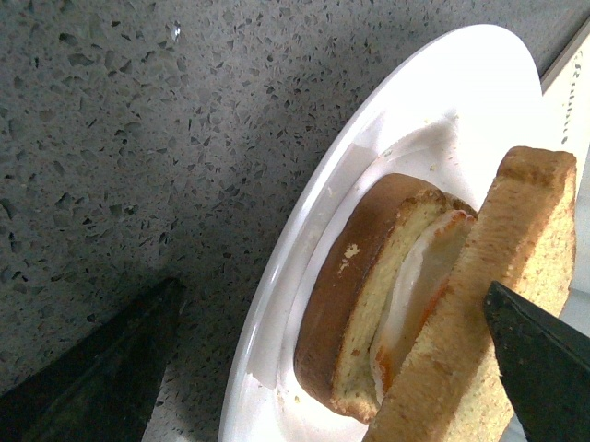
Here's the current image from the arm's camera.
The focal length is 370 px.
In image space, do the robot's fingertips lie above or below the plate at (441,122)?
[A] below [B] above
[A]
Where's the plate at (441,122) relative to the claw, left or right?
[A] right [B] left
[A]
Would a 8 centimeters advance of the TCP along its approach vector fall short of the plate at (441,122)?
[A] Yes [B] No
[B]
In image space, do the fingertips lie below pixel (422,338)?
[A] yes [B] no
[B]
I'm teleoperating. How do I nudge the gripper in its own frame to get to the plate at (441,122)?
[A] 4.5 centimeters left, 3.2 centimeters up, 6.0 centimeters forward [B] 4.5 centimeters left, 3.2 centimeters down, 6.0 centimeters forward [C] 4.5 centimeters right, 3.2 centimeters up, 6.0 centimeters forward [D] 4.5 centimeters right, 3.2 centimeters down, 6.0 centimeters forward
[C]
